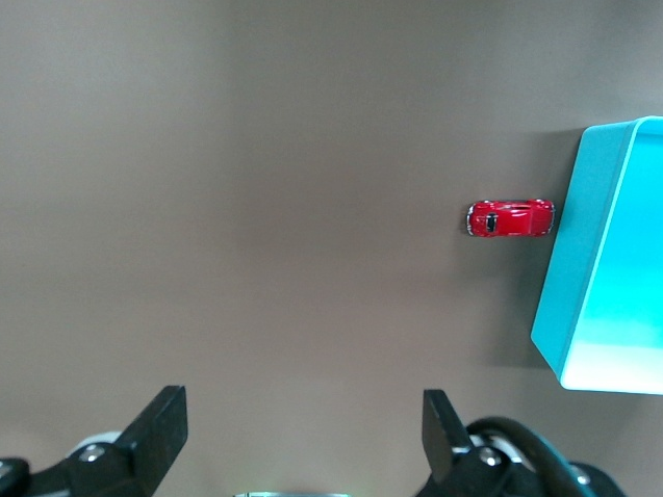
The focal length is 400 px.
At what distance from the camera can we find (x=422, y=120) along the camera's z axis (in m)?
0.49

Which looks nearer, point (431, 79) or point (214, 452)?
point (431, 79)

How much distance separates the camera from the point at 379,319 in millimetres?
565

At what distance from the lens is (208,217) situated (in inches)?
20.46

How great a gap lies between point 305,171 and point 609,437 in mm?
633

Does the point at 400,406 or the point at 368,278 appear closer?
the point at 368,278

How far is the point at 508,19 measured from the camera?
0.46 metres

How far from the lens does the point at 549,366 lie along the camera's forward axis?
1.943ft

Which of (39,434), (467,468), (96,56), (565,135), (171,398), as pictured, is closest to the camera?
(467,468)

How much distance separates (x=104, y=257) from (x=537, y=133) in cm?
57.9

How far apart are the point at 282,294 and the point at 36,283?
13.11 inches

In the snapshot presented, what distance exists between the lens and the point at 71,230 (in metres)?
0.52

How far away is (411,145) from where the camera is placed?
49.6 centimetres

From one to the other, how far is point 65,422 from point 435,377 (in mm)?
566

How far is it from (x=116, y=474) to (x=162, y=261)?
1.547ft

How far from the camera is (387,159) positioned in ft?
1.65

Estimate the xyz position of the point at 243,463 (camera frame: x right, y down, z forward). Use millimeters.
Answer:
(-141, 343, 637)

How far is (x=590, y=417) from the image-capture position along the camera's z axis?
24.39 inches

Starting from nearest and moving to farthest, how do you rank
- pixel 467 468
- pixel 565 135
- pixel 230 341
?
pixel 467 468 < pixel 565 135 < pixel 230 341

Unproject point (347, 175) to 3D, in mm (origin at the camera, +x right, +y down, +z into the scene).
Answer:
(20, -92, 506)

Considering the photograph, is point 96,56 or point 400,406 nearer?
point 96,56

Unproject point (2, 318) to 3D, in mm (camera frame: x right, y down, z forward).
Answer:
(-458, 98, 559)

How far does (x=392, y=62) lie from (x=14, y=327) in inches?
24.39
